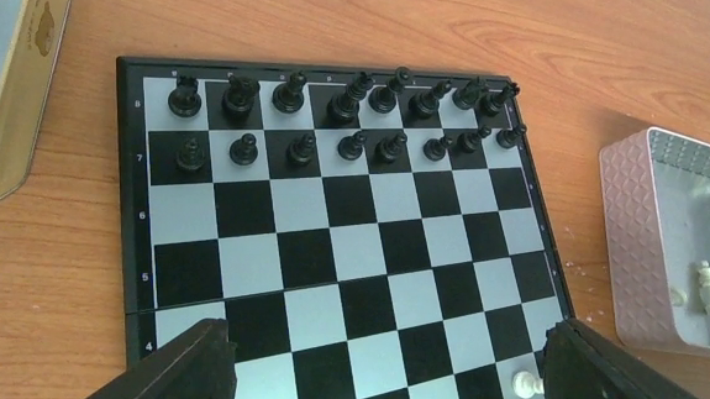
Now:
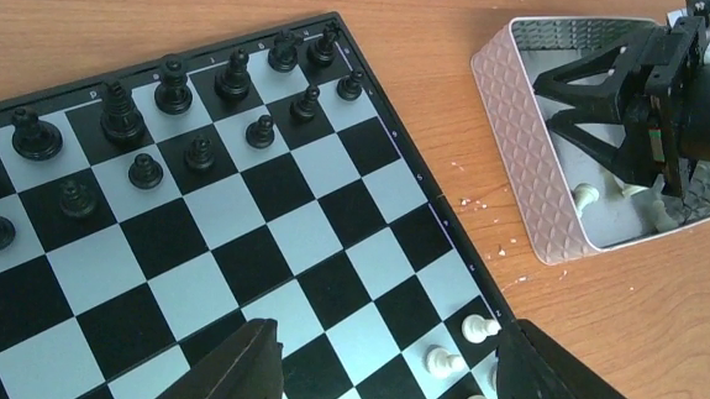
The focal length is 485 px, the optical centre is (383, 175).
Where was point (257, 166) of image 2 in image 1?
[426, 172]
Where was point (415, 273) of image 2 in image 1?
[521, 303]
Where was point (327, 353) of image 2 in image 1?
[440, 338]
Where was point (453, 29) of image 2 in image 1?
[591, 121]
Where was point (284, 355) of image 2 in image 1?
[407, 326]
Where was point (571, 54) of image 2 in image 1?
[683, 174]
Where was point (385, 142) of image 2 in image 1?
[523, 190]
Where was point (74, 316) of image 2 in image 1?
[275, 233]
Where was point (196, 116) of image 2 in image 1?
[393, 119]
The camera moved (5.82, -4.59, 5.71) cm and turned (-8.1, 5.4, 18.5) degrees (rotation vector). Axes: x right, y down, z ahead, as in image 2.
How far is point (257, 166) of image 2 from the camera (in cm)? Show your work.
Same point in image 1: (426, 172)
Lens distortion: small
Without the rotation = (426, 172) rotated by (8.1, -5.4, -18.5) degrees = (367, 98)
Disparity in x = 367 - 257 = 110 px
Pixels from centre = 367 - 383 = -16 px
Depth = (focal length × move right - pixels from centre × move ahead) / disparity = (485 × 5.82 - (-16) × 5.71) / 110 = (2822.7 - (-91.36)) / 110 = 2914.06 / 110 = 26.5 cm
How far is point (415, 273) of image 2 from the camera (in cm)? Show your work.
Same point in image 1: (521, 303)
Lens distortion: small
Without the rotation = (521, 303) rotated by (8.1, -5.4, -18.5) degrees = (492, 190)
Disparity in y = 190 - 273 = -83 px
Pixels from centre = 190 - 175 = 15 px
Depth = (focal length × move down - pixels from centre × move ahead) / disparity = (485 × (-4.59) - 15 × 5.71) / (-83) = (-2226.15 - 85.65) / (-83) = -2311.8 / (-83) = 27.9 cm
